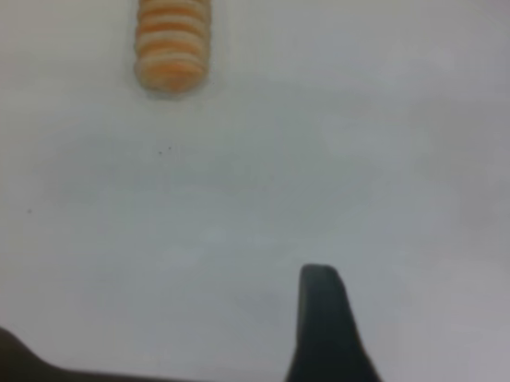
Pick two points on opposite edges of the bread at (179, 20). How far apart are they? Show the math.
Real size ≈ 6.4 cm
Endpoints: (137, 19), (211, 21)
Size in the image = sqrt((211 - 137)^2 + (21 - 19)^2) = 74 px
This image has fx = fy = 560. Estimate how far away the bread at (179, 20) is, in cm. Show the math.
Distance from the camera = focal length * real size / size in the image = 560 * 6.4 / 74 = 48.4 cm
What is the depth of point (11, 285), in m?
0.412
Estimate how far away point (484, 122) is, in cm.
48.7
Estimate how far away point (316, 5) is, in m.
0.535
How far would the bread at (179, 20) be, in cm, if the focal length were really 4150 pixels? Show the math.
Distance from the camera = focal length * real size / size in the image = 4150 * 6.4 / 74 = 358.9 cm
